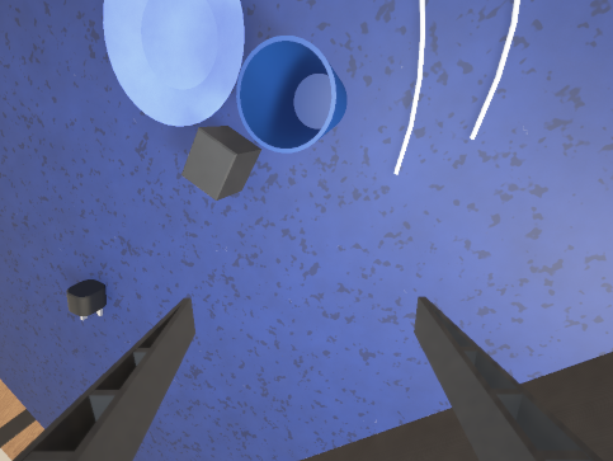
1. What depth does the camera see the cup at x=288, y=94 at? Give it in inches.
Roughly 11.1 in
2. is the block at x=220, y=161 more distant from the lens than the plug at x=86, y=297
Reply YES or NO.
NO
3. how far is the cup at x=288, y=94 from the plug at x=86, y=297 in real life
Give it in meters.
Roughly 0.399 m
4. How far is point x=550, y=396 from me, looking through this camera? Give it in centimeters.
Roughly 48.3 cm
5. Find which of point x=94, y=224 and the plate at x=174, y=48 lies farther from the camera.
Point x=94, y=224
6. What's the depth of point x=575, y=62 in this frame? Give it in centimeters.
Roughly 22.3 cm
